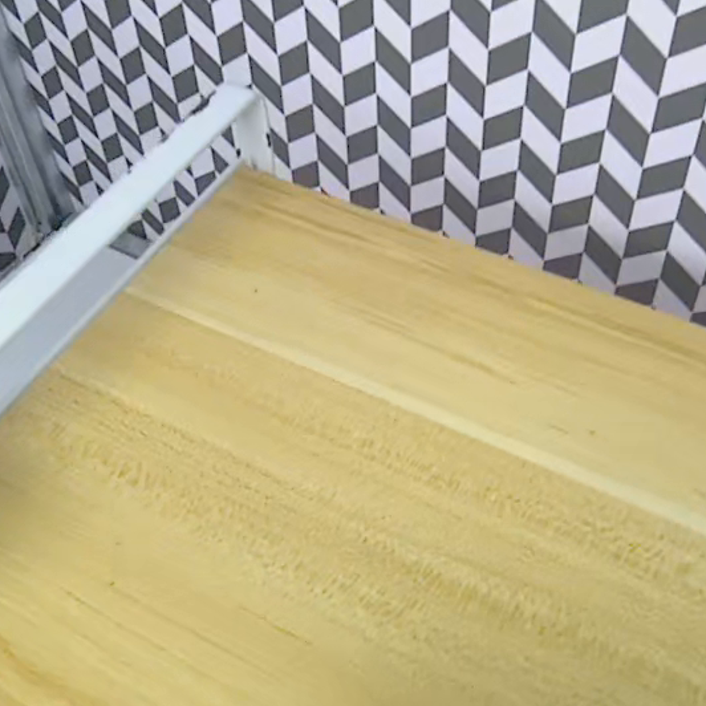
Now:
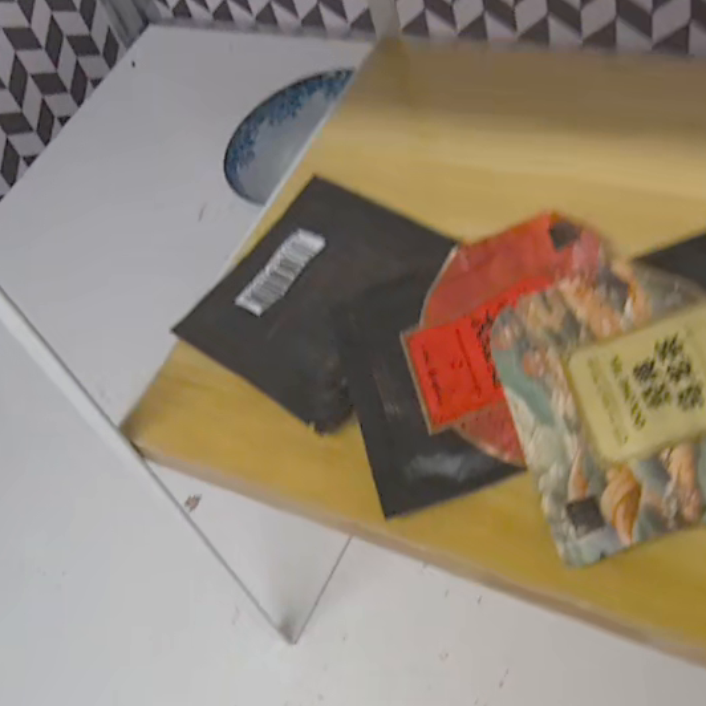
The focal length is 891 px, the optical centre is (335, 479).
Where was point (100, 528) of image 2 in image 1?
out of view
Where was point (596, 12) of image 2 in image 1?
hidden
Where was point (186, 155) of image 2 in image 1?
hidden
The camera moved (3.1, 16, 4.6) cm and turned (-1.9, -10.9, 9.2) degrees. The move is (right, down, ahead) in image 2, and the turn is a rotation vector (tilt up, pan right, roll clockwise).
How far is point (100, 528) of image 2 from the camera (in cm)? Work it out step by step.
In image 1: out of view, so can't triangulate
Depth by eye ~ 49.2 cm
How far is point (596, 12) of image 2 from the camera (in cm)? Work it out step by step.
In image 1: hidden, so can't triangulate
Depth by eye ~ 57.2 cm
